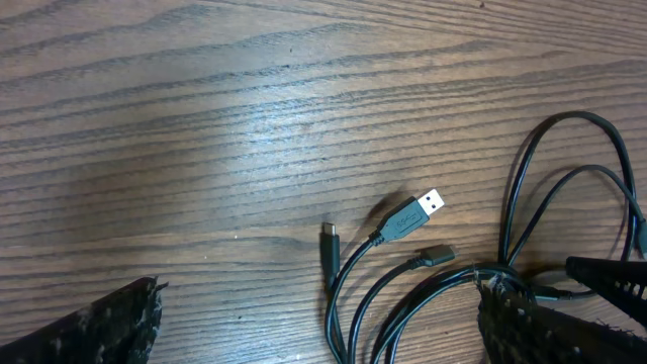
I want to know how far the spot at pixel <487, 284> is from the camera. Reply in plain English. Depth: 9.7 inches.
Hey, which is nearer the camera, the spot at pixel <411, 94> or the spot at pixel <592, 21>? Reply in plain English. Closer: the spot at pixel <411, 94>
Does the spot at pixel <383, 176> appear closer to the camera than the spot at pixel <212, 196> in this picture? no
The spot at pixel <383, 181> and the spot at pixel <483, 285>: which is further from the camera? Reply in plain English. The spot at pixel <483, 285> is further.
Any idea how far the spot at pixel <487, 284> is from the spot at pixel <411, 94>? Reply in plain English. Roughly 6.0 inches in a straight line.
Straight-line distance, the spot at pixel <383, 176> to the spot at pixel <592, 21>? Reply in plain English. About 8.5 inches apart.
